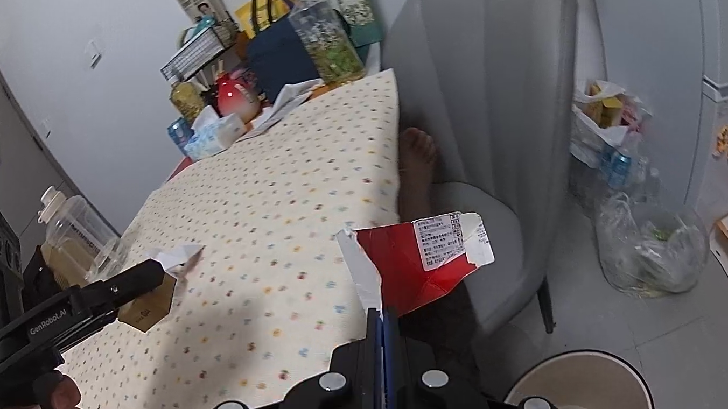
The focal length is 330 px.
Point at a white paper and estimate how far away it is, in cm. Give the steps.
Position in the image: (434, 243)
Edges: (435, 216), (445, 264)
Apparent size = sqrt((445 - 435)**2 + (264 - 216)**2) = 49 px
Actual size ~ 2.4 cm
Distance = focal length * actual size / apparent size = 330 * 2.4 / 49 = 16.2 cm
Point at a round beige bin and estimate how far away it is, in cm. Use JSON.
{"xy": [596, 389], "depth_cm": 42.0}
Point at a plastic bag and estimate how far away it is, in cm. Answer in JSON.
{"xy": [652, 251], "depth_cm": 63.3}
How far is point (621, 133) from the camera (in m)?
0.720
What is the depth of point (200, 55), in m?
0.812
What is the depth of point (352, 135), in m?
0.422
